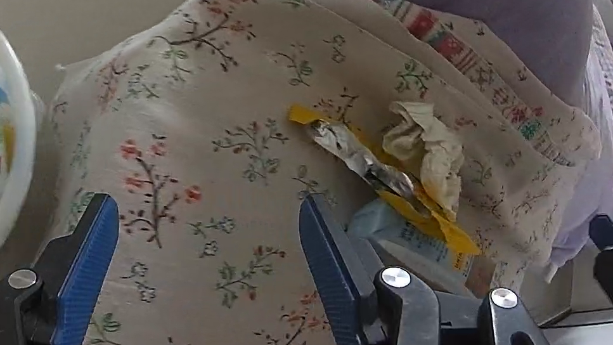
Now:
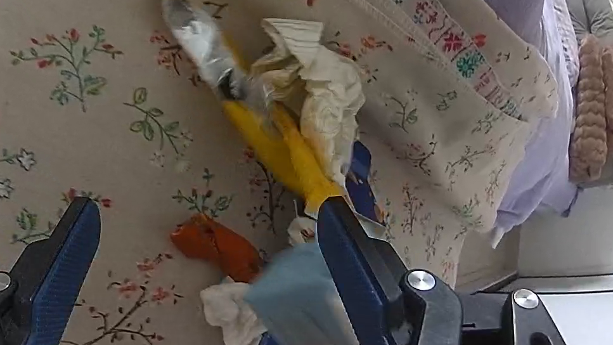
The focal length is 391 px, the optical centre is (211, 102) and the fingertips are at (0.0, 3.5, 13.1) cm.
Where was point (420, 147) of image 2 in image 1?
[493, 196]
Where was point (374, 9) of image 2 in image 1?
[465, 97]
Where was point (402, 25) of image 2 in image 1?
[484, 107]
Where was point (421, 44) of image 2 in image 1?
[496, 120]
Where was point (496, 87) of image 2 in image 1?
[550, 144]
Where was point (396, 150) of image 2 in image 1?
[474, 201]
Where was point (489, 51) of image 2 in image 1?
[544, 118]
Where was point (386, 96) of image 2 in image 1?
[470, 160]
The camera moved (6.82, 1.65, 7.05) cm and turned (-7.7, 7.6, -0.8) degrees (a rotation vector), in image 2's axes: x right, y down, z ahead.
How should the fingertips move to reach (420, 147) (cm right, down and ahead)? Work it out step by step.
Same point in image 1: (493, 196)
Lens distortion: too large to triangulate
Estimated depth ≈ 27.8 cm
Right of the camera ≈ 16.6 cm
Down from the camera ≈ 3.6 cm
Offset = (right, down, depth) − fingertips = (16.6, 3.6, 27.8) − (0.0, 3.5, 13.1) = (16.6, 0.1, 14.7) cm
Between the fingers? no
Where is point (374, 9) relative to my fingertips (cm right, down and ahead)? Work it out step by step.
Same point in image 1: (465, 97)
Lens distortion: too large to triangulate
Estimated depth ≈ 21.1 cm
Right of the camera ≈ 9.5 cm
Down from the camera ≈ -5.4 cm
Offset = (right, down, depth) − fingertips = (9.5, -5.4, 21.1) − (0.0, 3.5, 13.1) = (9.5, -8.9, 8.0) cm
Between the fingers? no
